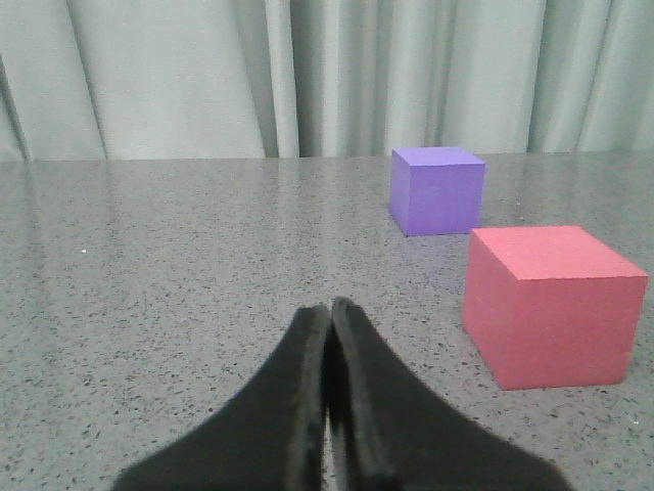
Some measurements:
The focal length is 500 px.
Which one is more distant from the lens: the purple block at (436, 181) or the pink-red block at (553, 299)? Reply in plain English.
It's the purple block.
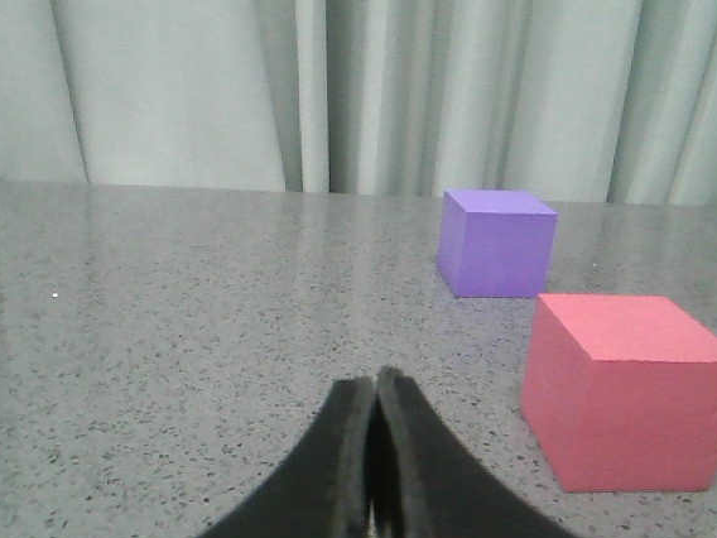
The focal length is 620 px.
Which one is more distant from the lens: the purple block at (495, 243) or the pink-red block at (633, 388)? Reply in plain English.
It's the purple block.
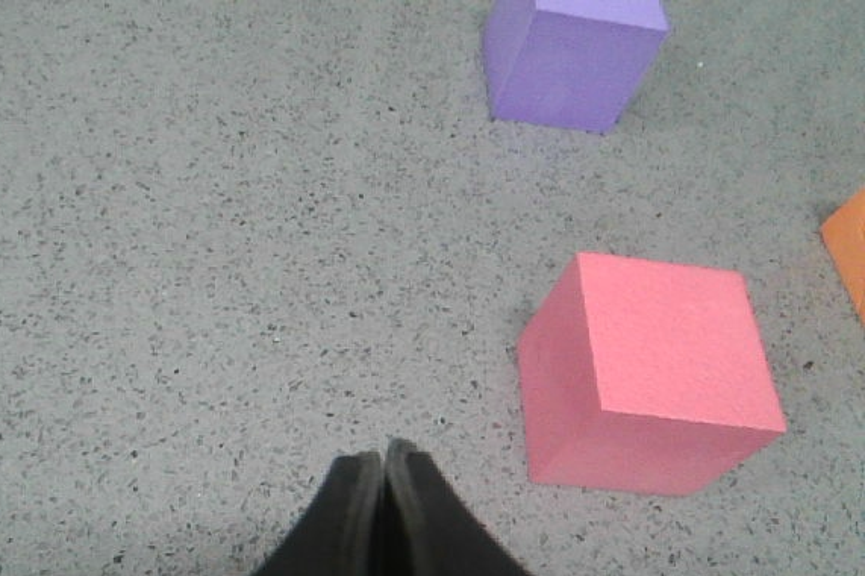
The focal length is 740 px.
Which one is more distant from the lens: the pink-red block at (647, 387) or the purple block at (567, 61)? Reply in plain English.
It's the purple block.
